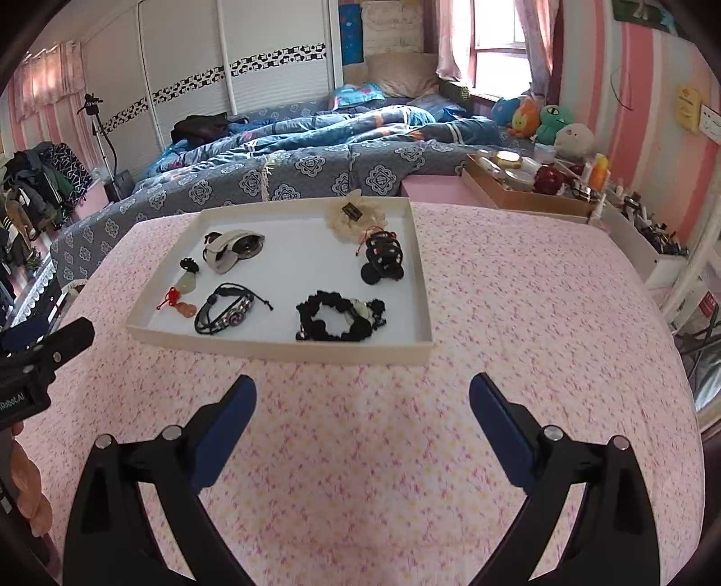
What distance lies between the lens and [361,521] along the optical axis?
146 millimetres

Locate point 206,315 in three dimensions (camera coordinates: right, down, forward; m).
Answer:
(-0.171, 0.021, 0.274)

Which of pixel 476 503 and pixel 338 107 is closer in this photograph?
pixel 476 503

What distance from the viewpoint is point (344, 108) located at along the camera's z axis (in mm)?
1802

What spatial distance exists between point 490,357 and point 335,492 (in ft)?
0.58

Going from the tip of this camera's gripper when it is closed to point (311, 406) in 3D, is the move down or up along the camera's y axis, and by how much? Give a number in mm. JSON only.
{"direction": "down", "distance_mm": 53}

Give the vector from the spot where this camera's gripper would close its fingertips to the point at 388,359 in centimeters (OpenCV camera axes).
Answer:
(2.1, 1.6, 9.7)

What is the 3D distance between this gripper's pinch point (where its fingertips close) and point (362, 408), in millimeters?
96

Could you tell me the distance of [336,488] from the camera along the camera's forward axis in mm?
165

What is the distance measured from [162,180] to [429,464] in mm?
1797

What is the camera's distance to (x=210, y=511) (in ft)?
0.47

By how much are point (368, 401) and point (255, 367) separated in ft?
0.35

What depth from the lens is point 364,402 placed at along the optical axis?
0.21 metres

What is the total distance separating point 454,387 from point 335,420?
0.336 ft

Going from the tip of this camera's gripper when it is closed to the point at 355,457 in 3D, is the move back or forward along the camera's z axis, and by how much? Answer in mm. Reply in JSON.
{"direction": "forward", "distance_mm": 52}

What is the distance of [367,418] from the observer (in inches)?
8.00

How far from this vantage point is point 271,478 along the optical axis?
169 millimetres

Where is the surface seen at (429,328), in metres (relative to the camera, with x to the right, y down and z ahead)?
(0.056, 0.026, 0.221)

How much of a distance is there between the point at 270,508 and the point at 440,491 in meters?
0.12

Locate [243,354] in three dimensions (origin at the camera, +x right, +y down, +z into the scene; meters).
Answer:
(-0.109, 0.053, 0.236)

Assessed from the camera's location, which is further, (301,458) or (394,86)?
(394,86)

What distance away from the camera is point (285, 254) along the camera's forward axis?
0.34m

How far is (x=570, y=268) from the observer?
0.31m

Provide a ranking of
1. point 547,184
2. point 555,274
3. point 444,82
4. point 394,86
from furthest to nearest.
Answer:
point 394,86
point 444,82
point 547,184
point 555,274

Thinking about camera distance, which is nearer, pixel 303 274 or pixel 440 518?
pixel 440 518

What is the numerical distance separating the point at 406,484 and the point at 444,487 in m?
0.03

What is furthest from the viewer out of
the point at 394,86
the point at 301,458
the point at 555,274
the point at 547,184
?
the point at 394,86
